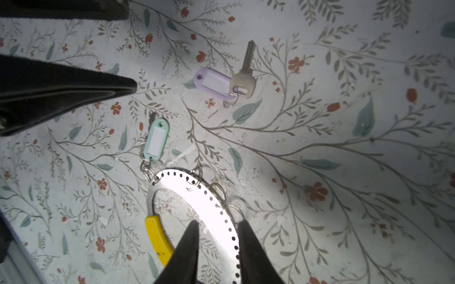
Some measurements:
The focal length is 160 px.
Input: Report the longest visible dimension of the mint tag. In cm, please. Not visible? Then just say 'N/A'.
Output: 4.9 centimetres
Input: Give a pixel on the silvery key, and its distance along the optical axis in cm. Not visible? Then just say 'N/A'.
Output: column 243, row 81, 15.5 centimetres
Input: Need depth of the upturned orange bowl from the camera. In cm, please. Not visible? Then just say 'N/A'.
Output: N/A
